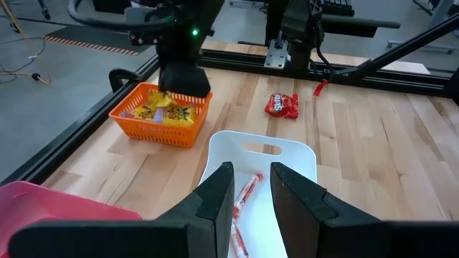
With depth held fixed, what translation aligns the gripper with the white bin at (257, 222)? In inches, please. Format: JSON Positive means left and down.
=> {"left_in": -0.9, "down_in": 6.3}
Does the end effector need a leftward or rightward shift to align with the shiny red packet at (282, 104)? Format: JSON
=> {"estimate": "right"}
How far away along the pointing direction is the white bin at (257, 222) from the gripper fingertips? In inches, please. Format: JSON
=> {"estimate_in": 5.8}
